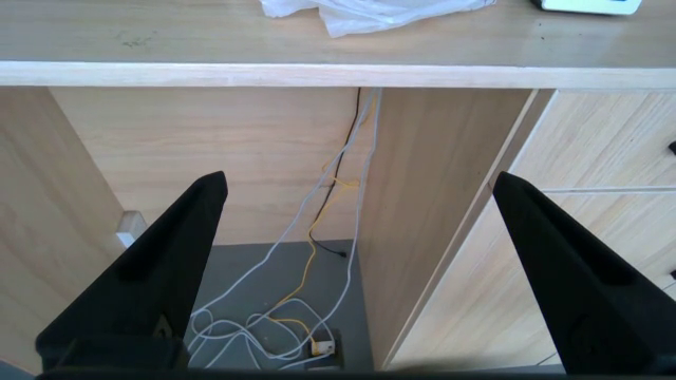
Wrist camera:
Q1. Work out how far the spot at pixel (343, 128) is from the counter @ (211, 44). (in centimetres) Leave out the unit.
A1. 62.1

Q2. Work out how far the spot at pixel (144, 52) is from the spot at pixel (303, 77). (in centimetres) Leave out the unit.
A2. 12.0

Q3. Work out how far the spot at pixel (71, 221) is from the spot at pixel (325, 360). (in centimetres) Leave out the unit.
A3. 74.7

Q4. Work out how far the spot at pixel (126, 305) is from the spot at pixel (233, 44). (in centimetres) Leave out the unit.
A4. 24.1

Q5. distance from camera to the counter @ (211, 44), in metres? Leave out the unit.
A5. 0.264

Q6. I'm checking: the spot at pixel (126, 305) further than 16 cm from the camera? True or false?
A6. false

